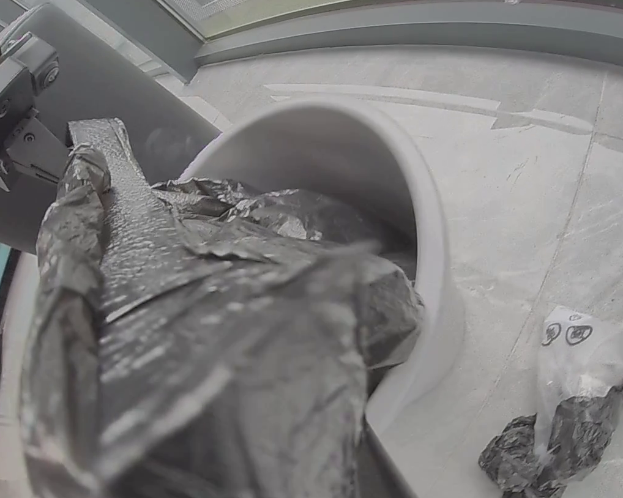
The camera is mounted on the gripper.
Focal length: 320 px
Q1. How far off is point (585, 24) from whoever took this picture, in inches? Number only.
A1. 10

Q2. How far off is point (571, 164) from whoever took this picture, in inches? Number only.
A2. 11

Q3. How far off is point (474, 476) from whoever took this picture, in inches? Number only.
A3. 10

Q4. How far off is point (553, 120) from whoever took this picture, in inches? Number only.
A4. 12

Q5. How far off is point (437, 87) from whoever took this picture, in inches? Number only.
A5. 16

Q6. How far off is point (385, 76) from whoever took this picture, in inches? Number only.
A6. 19

